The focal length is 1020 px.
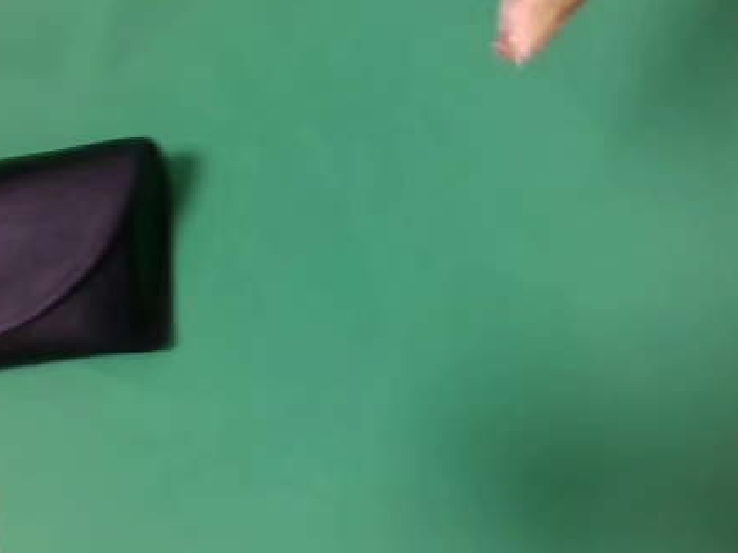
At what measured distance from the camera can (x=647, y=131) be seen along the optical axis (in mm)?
307

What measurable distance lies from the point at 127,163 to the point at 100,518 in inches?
3.71

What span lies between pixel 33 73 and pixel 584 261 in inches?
6.72

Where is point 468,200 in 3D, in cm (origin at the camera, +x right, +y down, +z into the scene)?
(2.9, -2.2, 29.9)

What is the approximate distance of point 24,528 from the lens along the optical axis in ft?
0.894

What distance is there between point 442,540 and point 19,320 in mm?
123

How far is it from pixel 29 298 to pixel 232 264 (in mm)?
59

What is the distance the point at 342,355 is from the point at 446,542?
5.7cm

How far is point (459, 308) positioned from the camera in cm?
29.1

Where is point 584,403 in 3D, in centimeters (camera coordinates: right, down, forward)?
(6.0, 3.5, 28.4)

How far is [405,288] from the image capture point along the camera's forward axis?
0.292 meters

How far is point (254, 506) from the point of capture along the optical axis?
275mm

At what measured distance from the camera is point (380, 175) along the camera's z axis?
30.1cm

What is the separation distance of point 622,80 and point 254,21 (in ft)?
0.369

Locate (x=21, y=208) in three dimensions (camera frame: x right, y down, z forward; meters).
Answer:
(-0.086, -0.017, 0.256)

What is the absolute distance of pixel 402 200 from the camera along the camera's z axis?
29.9 centimetres

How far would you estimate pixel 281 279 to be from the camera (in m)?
0.292

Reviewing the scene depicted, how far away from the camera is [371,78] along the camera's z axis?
1.012ft
